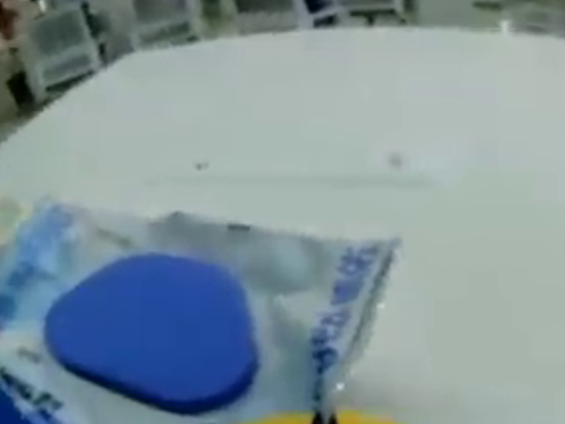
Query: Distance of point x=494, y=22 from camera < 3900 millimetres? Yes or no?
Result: Yes
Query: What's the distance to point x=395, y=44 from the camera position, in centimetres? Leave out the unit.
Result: 69.6
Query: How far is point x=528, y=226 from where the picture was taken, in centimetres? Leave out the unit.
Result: 28.1
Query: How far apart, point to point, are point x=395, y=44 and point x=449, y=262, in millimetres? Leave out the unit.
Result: 550
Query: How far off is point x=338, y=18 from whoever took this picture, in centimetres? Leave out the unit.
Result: 204.5
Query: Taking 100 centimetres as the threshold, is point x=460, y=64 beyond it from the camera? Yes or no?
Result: No
